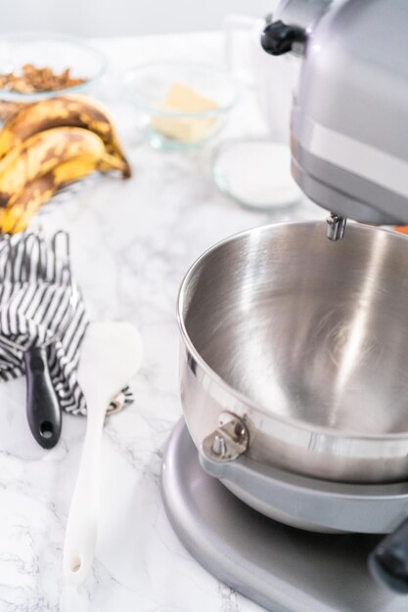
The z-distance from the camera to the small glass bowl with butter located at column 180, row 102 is 1.7 m.
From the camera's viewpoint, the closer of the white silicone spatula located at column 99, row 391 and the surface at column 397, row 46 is the surface at column 397, row 46.
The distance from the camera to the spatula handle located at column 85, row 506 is 1.2 m.
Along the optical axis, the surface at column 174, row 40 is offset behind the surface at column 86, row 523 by 0.9 m.
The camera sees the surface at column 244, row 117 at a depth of 1.8 m.
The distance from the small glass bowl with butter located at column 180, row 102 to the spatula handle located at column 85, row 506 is 0.7 m.
